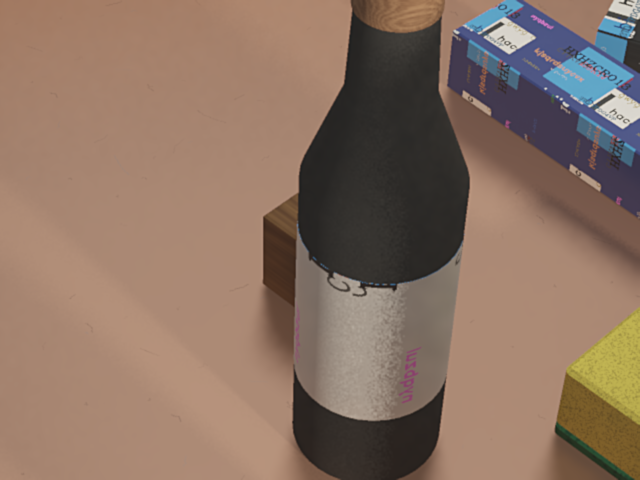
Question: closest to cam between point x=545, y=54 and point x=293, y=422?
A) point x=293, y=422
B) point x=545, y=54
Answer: A

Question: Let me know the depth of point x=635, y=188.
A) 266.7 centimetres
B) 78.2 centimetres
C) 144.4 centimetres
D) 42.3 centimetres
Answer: B

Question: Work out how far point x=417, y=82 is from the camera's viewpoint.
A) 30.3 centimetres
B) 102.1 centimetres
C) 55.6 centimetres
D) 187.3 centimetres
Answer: C

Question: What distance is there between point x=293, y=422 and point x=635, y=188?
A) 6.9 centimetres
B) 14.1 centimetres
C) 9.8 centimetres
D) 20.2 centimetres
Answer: D

